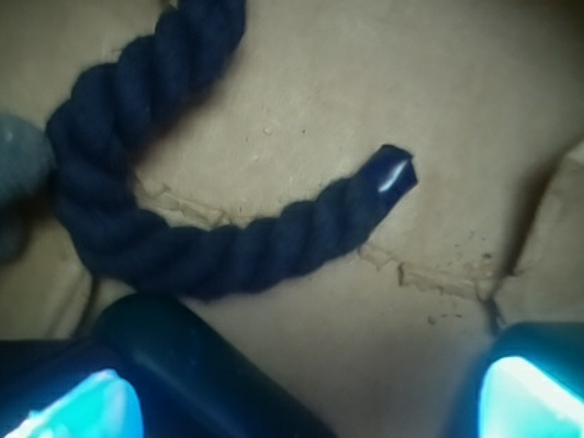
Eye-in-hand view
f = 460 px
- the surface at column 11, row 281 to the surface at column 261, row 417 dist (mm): 65
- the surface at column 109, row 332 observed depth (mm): 97
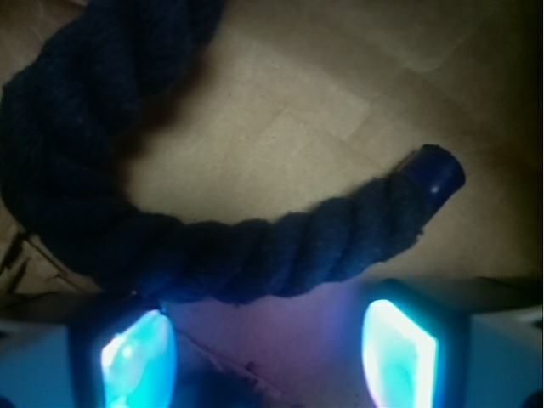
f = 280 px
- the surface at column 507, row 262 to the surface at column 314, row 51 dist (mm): 77
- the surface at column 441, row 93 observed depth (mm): 65
